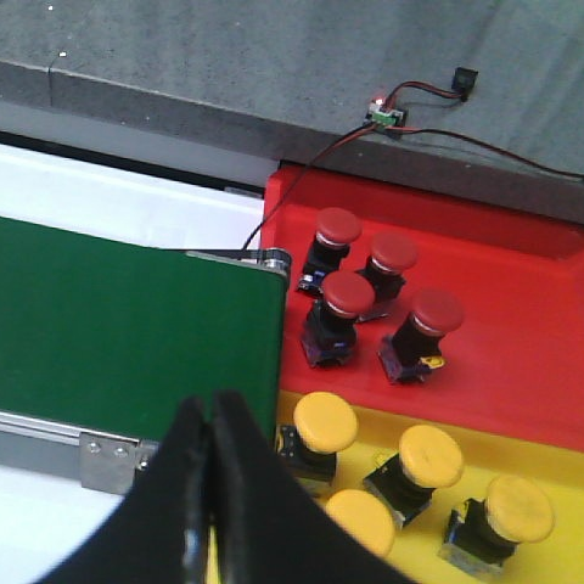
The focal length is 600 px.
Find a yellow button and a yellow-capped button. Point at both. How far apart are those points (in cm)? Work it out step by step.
Yellow button: at (325, 420), depth: about 35.6 cm
Yellow-capped button: at (431, 455), depth: about 35.5 cm
Difference across the image: about 6.5 cm
Depth difference = 35.6 - 35.5 = 0.1 cm
Distance = sqrt(difference across the image^2 + depth difference^2) = sqrt(6.5^2 + 0.1^2) = 6.5 cm
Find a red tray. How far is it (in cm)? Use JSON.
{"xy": [517, 377], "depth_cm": 49.1}
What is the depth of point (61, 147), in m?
0.605
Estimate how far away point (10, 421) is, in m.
0.342
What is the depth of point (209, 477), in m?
0.090
